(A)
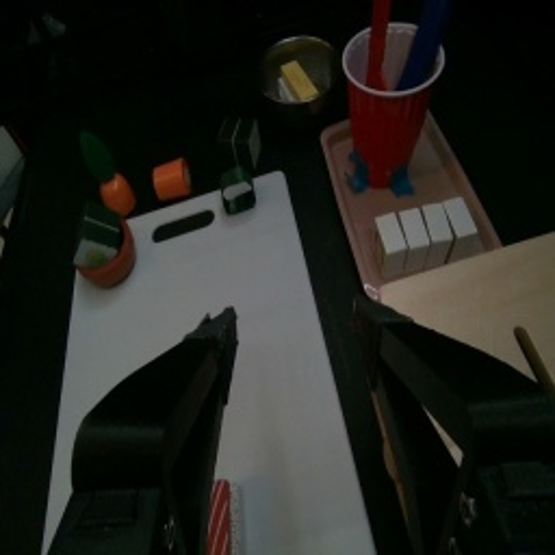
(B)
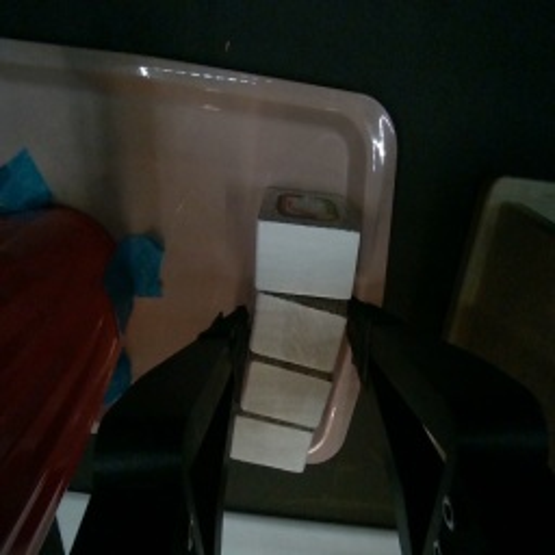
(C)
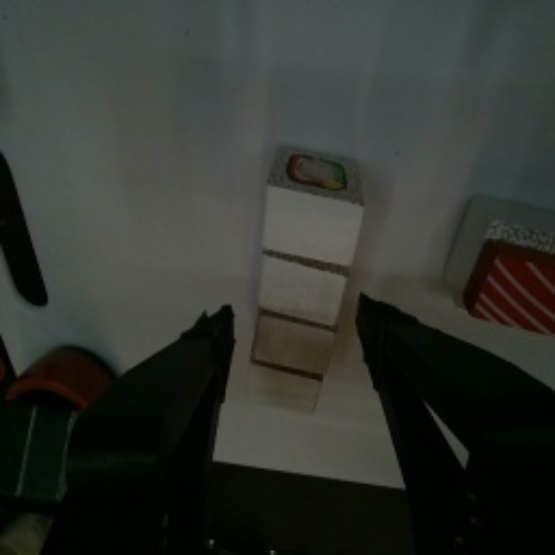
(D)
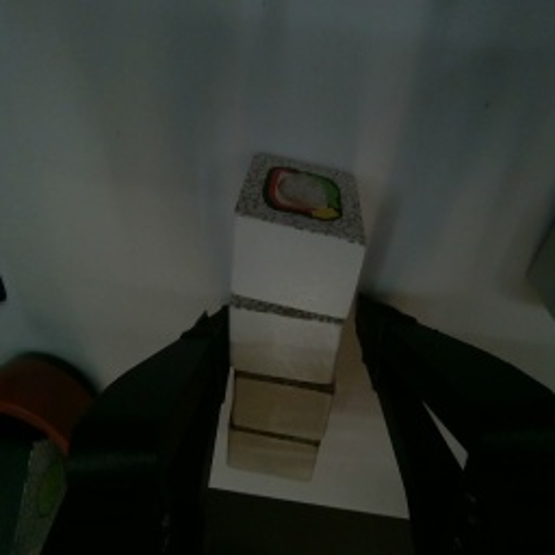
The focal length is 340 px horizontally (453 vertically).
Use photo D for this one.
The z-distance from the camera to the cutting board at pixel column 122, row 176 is 146 millimetres.
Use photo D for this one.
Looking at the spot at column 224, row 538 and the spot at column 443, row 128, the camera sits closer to the spot at column 443, row 128.
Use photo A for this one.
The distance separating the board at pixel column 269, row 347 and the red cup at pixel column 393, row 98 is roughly 219 millimetres.
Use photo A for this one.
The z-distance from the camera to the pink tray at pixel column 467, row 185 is 392 millimetres.
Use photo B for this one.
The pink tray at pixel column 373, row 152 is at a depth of 143 millimetres.
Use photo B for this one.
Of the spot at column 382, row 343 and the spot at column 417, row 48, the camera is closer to the spot at column 382, row 343.
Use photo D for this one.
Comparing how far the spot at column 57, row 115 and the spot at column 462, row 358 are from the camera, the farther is the spot at column 57, row 115.
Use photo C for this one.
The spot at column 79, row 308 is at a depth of 233 millimetres.
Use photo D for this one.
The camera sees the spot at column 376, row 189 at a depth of 136 millimetres.
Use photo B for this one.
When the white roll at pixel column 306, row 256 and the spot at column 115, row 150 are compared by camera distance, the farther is the spot at column 115, row 150.
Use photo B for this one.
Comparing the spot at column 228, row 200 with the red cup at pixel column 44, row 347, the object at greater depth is the spot at column 228, row 200.
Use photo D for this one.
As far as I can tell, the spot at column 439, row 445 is 107 millimetres from the camera.
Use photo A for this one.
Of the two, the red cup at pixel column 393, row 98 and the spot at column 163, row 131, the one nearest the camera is the red cup at pixel column 393, row 98.
